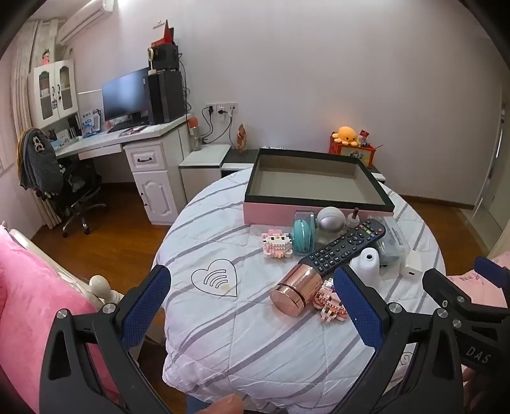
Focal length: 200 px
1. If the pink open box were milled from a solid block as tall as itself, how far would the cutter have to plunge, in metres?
0.05 metres.
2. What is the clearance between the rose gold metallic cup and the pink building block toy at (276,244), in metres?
0.04 metres.
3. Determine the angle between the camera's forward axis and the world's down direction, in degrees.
54 degrees.
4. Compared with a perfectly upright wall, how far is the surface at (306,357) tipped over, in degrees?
90 degrees.
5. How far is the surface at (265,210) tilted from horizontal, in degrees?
87 degrees.
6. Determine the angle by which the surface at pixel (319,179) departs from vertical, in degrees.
89 degrees.
